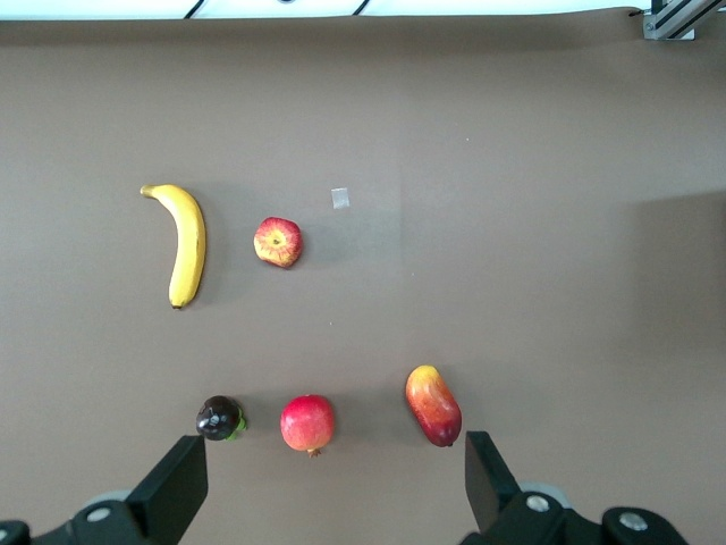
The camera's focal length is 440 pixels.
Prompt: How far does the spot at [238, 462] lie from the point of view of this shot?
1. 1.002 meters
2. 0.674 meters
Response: 2

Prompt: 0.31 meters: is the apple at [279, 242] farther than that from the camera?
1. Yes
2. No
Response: 1

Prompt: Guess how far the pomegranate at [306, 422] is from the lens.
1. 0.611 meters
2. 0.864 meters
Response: 1

